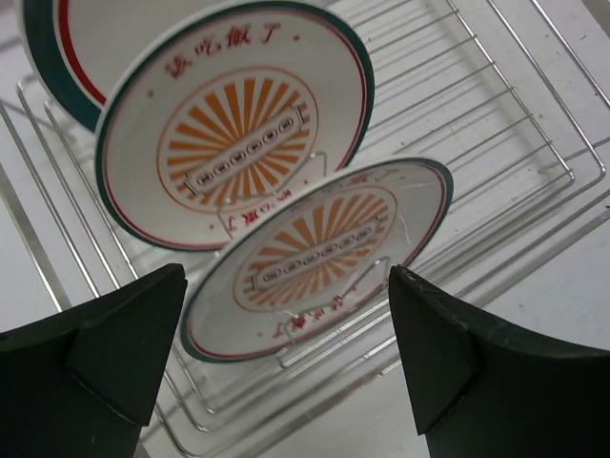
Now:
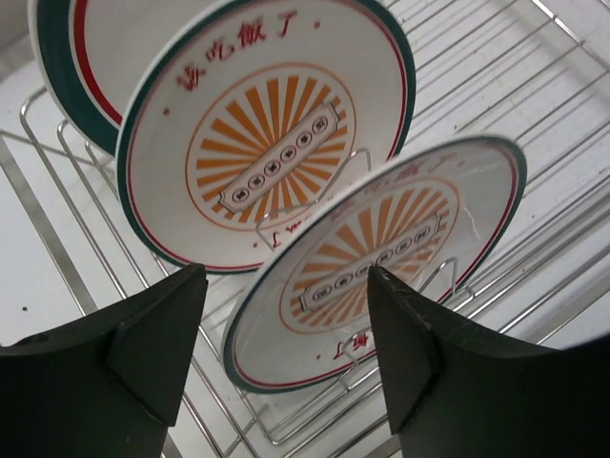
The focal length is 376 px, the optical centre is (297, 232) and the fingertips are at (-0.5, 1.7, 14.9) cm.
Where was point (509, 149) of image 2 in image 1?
[441, 172]
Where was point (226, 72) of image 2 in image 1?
[210, 67]
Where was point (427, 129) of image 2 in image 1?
[378, 141]
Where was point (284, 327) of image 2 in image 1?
[235, 303]
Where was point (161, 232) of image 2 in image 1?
[128, 205]
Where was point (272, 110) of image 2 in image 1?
[245, 106]
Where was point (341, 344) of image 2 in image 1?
[281, 325]
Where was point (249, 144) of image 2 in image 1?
[220, 133]
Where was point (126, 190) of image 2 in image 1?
[101, 165]
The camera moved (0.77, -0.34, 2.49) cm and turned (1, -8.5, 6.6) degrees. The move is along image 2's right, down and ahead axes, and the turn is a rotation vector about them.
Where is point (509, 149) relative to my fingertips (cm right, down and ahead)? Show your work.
Match in image 1: (441, 172)
Lens distortion: small, but the parallax is too slight for a reliable depth
Depth ~ 16.2 cm
Right of the camera = (x - centre x) * depth / focal length = (509 - 297) * 16.2 / 376 = 9.1 cm
Down from the camera = (y - centre y) * depth / focal length = (149 - 232) * 16.2 / 376 = -3.6 cm
From the fingertips = (right, down, depth) - fingertips = (9.1, -3.6, 16.2) - (-0.5, 1.7, 14.9) = (9.6, -5.3, 1.3) cm
Is that point where the fingertips would close? no
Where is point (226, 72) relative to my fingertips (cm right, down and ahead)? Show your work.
Match in image 1: (210, 67)
Lens distortion: small
Without the rotation = (210, 67) rotated by (-1, 8.5, -6.6) degrees = (250, 86)
Shift in x = 250 - 226 = 24 px
Pixels from centre = 250 - 297 = -47 px
Depth = (focal length * move right - pixels from centre * move ahead) / shift = (376 * 0.77 - (-47) * 2.49) / 24 = (289.52 - (-117.03)) / 24 = 406.55 / 24 = 16.9 cm
Right of the camera = (x - centre x) * depth / focal length = (226 - 297) * 16.9 / 376 = -3.2 cm
Down from the camera = (y - centre y) * depth / focal length = (72 - 232) * 16.9 / 376 = -7.2 cm
From the fingertips = (right, down, depth) - fingertips = (-3.2, -7.2, 16.9) - (-0.5, 1.7, 14.9) = (-2.7, -8.9, 2.0) cm
Is that point where the fingertips would close? no
